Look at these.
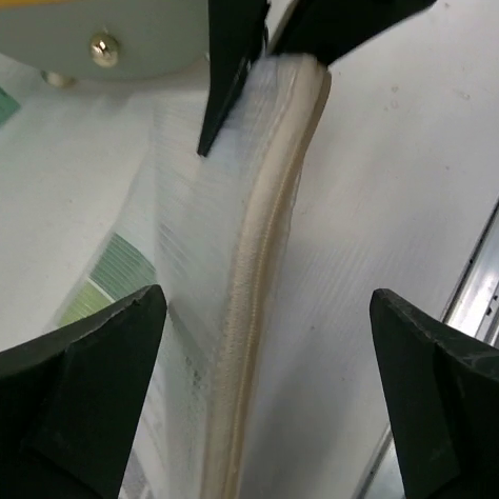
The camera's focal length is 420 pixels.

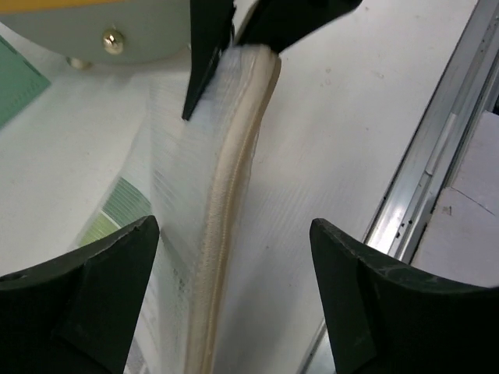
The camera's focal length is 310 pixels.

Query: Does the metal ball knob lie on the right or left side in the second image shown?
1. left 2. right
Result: 1
